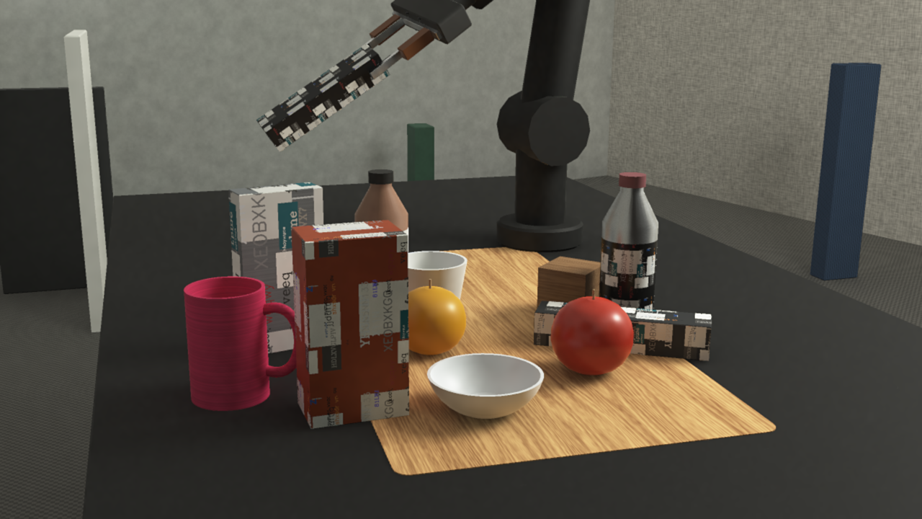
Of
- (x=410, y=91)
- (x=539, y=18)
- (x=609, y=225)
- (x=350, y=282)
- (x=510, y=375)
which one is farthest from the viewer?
(x=410, y=91)

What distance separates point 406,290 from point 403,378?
0.084m

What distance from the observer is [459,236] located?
159.3 centimetres

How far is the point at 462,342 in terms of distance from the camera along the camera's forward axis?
1107 mm

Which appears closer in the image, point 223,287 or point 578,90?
point 223,287

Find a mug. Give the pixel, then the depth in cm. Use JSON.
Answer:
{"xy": [231, 342], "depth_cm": 90.7}

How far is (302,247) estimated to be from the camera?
85.1 cm

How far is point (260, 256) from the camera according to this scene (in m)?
1.038

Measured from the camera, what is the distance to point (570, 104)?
1457mm

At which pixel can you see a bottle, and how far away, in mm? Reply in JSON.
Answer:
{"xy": [629, 246], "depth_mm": 1103}

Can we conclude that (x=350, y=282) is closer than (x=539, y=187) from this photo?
Yes

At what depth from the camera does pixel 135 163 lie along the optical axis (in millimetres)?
4387

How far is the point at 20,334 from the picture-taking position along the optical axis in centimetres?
312.1

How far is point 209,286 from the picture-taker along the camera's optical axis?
0.957 meters

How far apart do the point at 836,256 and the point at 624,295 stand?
291.4 cm

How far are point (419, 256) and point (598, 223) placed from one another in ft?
1.906

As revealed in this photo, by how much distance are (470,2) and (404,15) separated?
9.7 cm

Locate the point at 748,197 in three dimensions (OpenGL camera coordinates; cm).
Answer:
(147.1, 31.5, -507.7)

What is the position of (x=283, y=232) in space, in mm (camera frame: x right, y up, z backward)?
(-187, 28, -1045)
